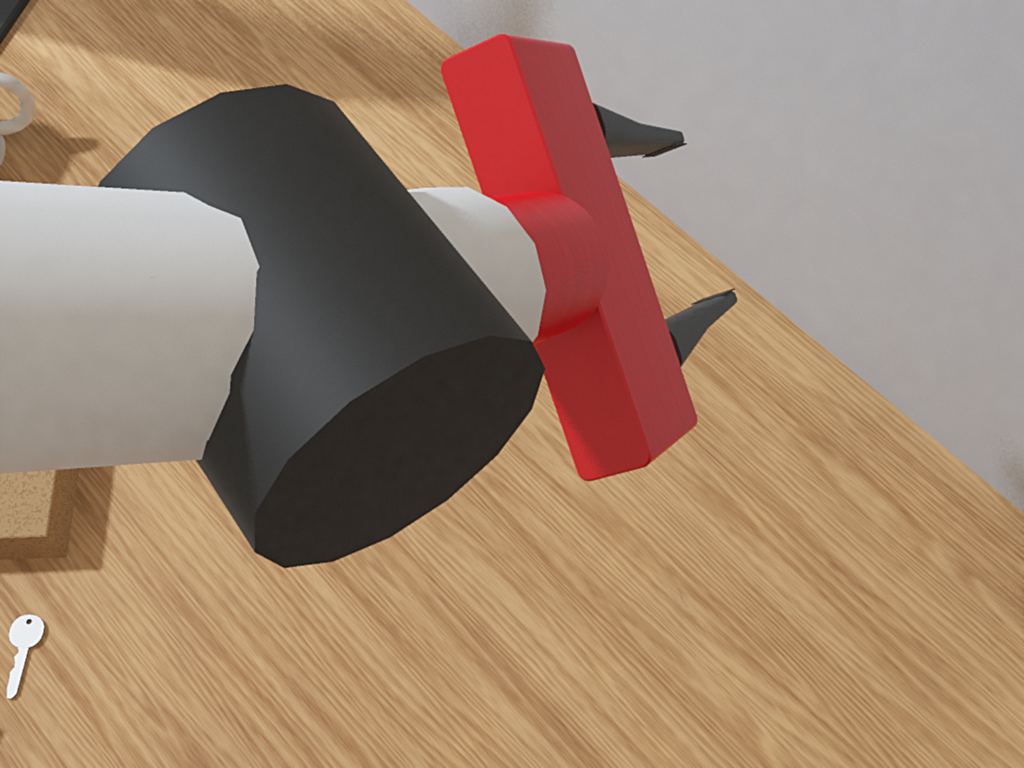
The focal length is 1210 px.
Could you figure out which of the spot at pixel <502, 180> and the key at <24, 642> is farther away? Answer: The key at <24, 642>.
Where along the depth axis is the spot at pixel <566, 368>, counting from the camera? Answer: 39.8 cm.
Can you tell me whether the spot at pixel <389, 457> or the spot at pixel <3, 35> is closer to the camera? Answer: The spot at pixel <389, 457>.
quick check: the spot at pixel <53, 498> or the spot at pixel <418, 313> closer to cam? Answer: The spot at pixel <418, 313>.
How far from the camera would you say the spot at pixel <17, 85> is? Answer: 85.6 cm.
How far off is the spot at pixel <502, 180> from the key at <24, 642>? Answer: 49.5 cm.
